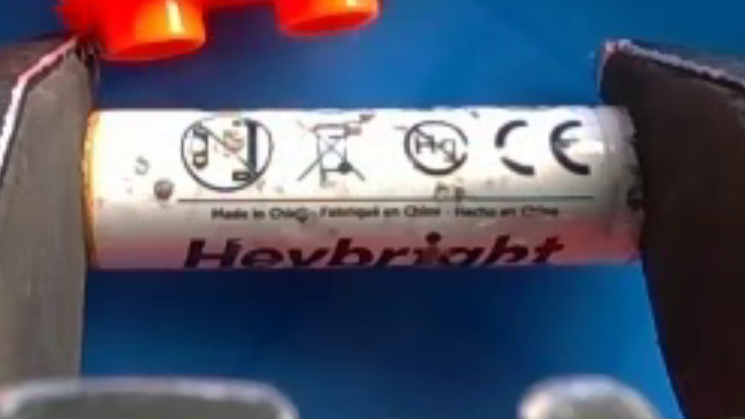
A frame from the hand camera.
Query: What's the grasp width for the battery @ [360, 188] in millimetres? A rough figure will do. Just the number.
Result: 13
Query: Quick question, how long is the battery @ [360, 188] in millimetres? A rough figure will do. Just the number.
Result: 47
